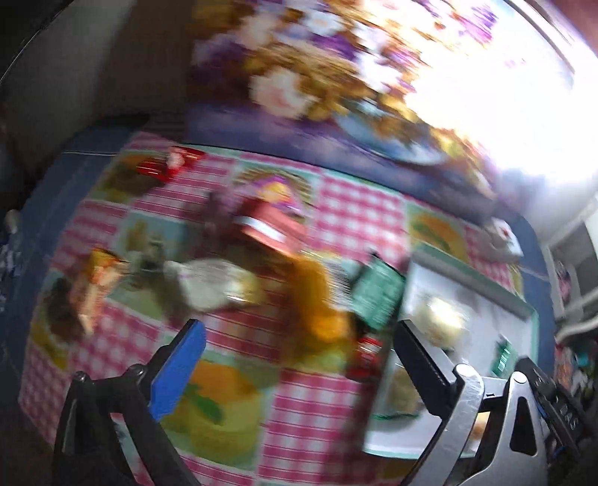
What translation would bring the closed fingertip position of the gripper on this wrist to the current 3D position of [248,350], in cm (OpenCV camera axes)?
(-4.7, 5.4, 7.0)

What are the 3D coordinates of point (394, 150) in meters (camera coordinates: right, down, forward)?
(0.133, -0.147, 0.272)

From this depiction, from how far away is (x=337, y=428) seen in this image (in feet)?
0.566

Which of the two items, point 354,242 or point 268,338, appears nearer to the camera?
point 268,338

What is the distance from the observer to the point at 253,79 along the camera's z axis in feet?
0.765

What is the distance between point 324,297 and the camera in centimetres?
18.1

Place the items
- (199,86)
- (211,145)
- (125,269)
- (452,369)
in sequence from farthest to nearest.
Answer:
(211,145) > (199,86) > (125,269) > (452,369)

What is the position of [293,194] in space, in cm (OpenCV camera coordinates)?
(-0.5, -7.2, 25.5)

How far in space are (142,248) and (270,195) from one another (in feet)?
0.548

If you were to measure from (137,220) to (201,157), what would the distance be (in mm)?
123

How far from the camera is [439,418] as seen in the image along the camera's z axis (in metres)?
0.175

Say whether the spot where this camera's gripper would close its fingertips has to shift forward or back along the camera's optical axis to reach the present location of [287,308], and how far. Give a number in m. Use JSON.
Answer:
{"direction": "forward", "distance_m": 0.092}

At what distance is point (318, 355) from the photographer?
20.5cm

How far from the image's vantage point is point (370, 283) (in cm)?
21.6

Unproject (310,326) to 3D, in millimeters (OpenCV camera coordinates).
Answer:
(10, 55, 178)

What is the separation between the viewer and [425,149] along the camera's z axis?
0.258 meters

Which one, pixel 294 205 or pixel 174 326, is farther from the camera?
pixel 294 205

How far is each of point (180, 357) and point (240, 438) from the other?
0.488 feet

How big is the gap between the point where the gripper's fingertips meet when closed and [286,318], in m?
0.092

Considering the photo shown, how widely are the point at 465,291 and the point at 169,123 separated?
58.3cm

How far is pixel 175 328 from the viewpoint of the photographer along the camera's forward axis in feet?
0.652

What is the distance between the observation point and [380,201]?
301mm

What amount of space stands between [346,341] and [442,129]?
29.6 centimetres

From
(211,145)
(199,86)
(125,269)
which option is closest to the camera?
(125,269)

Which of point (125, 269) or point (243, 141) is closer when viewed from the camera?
point (125, 269)

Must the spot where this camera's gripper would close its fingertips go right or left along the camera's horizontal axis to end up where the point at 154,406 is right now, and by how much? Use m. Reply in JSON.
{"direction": "left", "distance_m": 0.049}

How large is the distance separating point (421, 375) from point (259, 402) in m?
0.159
